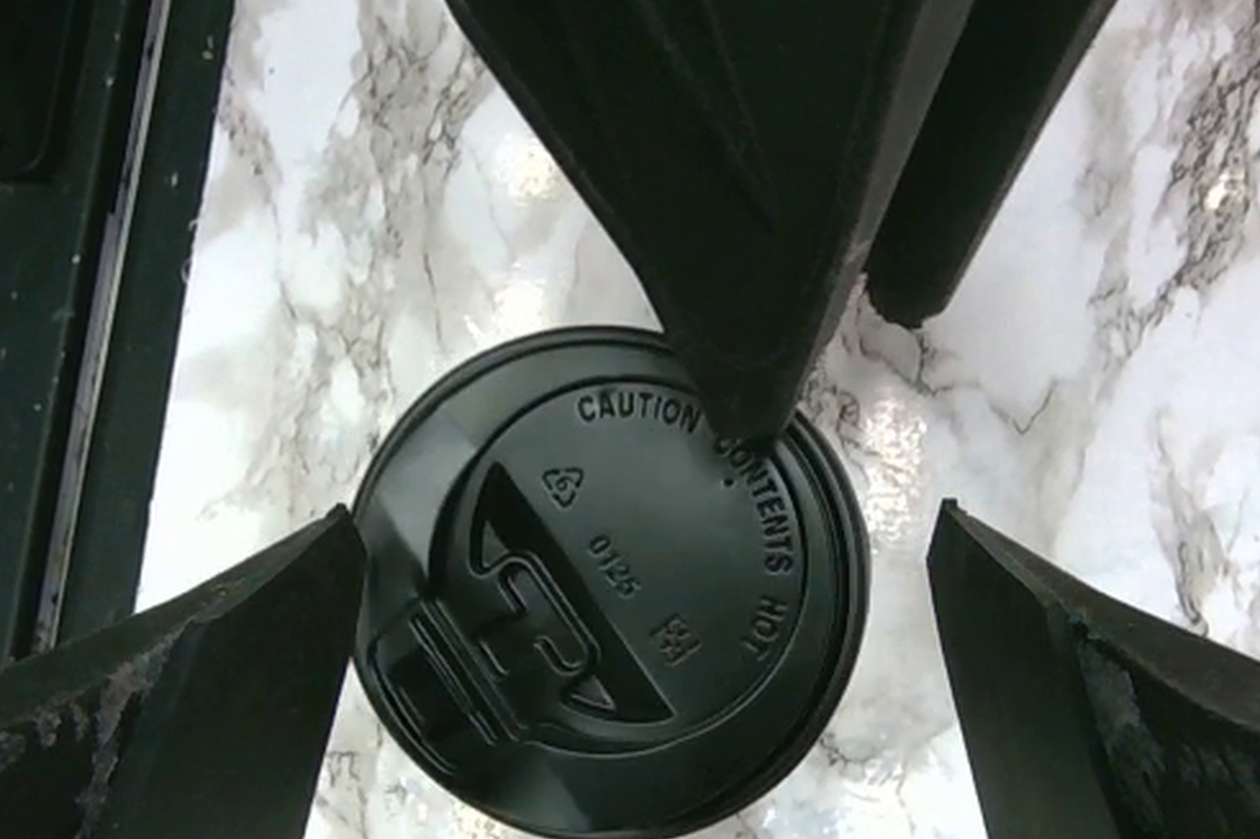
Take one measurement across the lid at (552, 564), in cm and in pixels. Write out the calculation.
Actual size ≈ 8.6 cm
Edge pixels: (372, 465), (828, 717)
Apparent size = √((828 − 372)² + (717 − 465)²) = 521 px
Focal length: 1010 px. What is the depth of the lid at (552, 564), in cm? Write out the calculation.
Depth = focal length × actual size ÷ apparent size = 1010 × 8.6 ÷ 521 = 16.7 cm
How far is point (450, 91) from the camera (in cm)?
30.9
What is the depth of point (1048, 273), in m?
0.283
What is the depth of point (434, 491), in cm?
16.8
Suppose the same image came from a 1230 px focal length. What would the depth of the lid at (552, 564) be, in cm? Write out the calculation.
Depth = focal length × actual size ÷ apparent size = 1230 × 8.6 ÷ 521 = 20.3 cm
